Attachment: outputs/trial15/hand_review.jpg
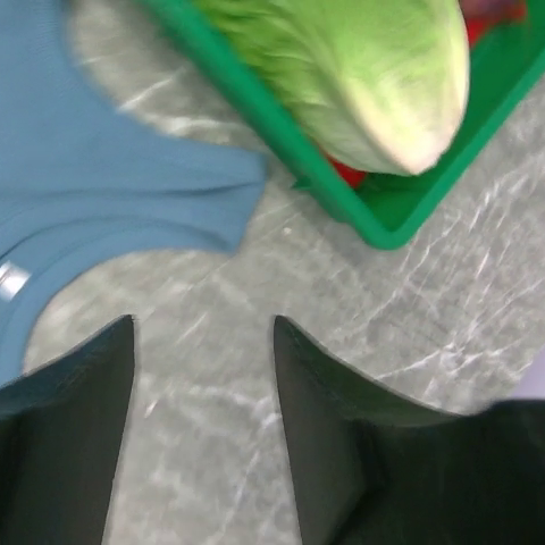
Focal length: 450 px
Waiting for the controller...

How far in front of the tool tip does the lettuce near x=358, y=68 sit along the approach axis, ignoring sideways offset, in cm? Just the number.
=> 12.7
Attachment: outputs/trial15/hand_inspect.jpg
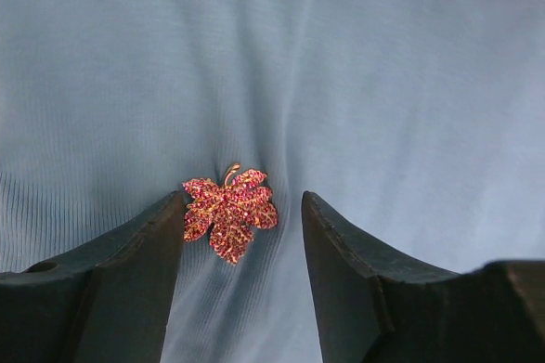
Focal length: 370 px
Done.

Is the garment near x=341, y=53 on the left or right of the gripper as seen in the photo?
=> right
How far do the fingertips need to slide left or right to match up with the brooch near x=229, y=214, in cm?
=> 0.5 to the left
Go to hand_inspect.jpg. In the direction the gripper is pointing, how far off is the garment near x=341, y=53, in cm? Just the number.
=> 4.8
